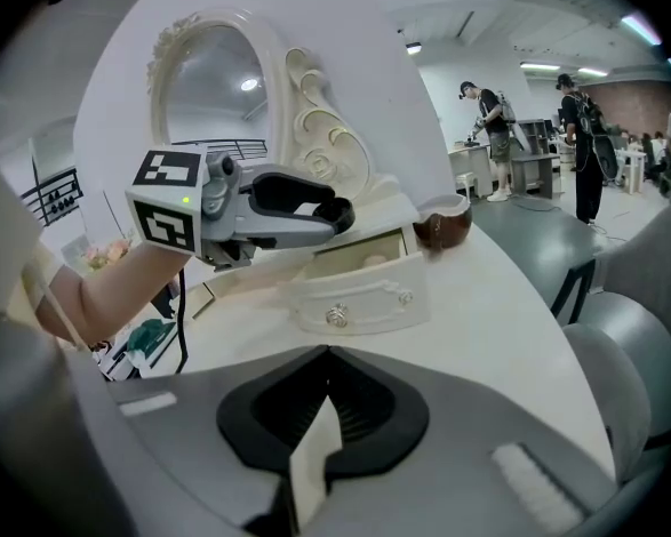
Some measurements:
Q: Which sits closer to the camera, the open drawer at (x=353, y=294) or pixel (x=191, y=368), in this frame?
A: open drawer at (x=353, y=294)
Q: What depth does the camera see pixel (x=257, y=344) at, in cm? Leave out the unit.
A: 23.5
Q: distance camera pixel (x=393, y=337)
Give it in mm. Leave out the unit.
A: 167
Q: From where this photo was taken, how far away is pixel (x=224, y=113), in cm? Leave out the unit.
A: 335.5
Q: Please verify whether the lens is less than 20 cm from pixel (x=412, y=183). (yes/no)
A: no
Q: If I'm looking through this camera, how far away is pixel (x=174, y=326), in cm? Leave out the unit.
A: 37.9
